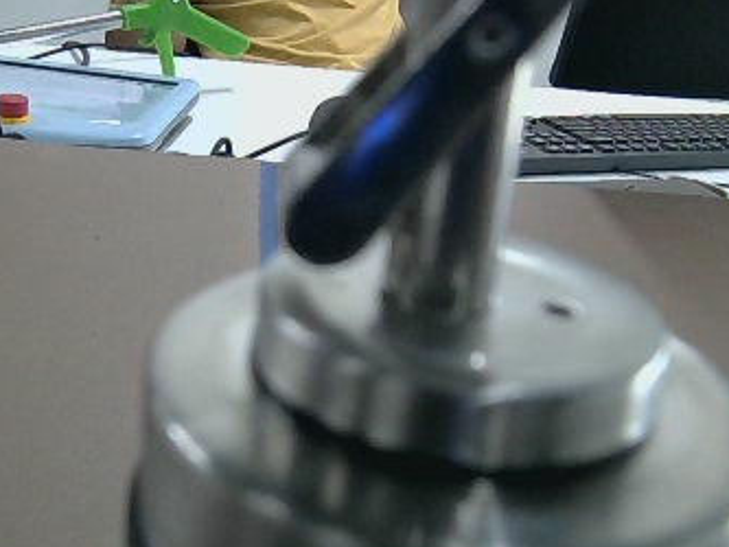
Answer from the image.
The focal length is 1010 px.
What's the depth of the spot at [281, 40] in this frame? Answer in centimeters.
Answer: 154.8 cm
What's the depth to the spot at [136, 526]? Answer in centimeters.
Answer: 8.2 cm
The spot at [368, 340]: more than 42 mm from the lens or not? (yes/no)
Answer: Yes
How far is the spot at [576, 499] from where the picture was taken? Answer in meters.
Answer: 0.072 m
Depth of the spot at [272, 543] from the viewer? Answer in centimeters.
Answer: 7.0 cm
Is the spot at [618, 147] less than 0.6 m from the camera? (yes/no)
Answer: No
